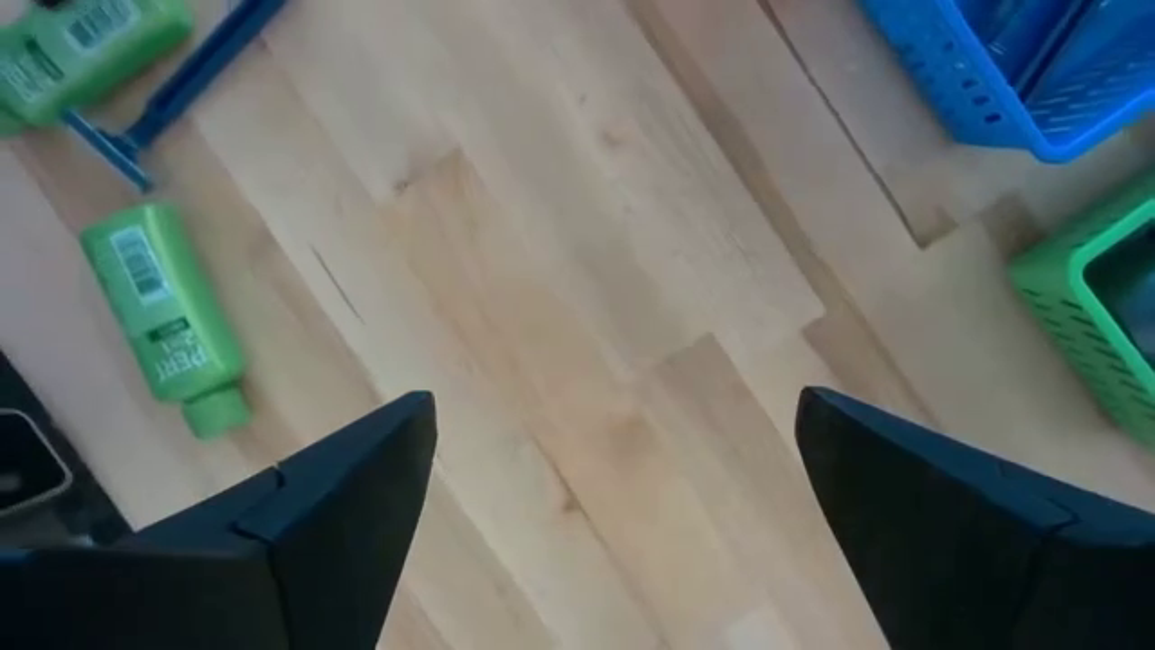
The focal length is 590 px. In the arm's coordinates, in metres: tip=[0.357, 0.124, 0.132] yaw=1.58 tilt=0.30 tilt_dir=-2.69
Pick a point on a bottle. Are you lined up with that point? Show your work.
Bottle: at (172, 316)
Spot straight below the gripper: (647, 340)
Gap right in the picture: about -0.189 m
Gap up in the picture: about 0.011 m
Picture right, in the arm's axes = (cos(yaw), sin(yaw)) = (cos(1.58), sin(1.58)) = (-0.009, 1.000)
Picture up, in the arm's axes = (-sin(yaw), cos(yaw)) = (-1.000, -0.009)
Move = gap right * picture right + gap up * picture up = -0.189 * (-0.009, 1.000) + 0.011 * (-1.000, -0.009) = (-0.009, -0.189) m
Goal = tip + move = (0.357, 0.124) + (-0.009, -0.189) = (0.348, -0.065) m
Length of the move = sqrt((-0.009)^2 + (-0.189)^2) = 0.189 m
Lined up (within 0.02 m)? 0.189 >= 0.02, so no
